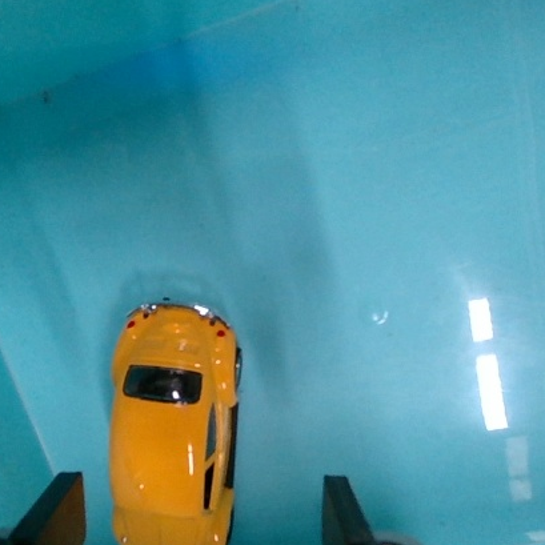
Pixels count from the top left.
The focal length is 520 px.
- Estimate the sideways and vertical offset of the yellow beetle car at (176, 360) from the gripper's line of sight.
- Approximately 1.0 centimeters to the left and 4.2 centimeters up.
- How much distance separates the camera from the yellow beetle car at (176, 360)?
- 17.1 centimeters, roughly.
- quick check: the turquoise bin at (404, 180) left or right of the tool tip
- It's right for the turquoise bin at (404, 180).
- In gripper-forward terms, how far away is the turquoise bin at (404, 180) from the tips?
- 2.3 centimeters from the fingertips.
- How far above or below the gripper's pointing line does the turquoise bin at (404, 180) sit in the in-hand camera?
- A correction of 10.1 centimeters up.
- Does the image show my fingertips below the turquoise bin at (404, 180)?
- Yes.
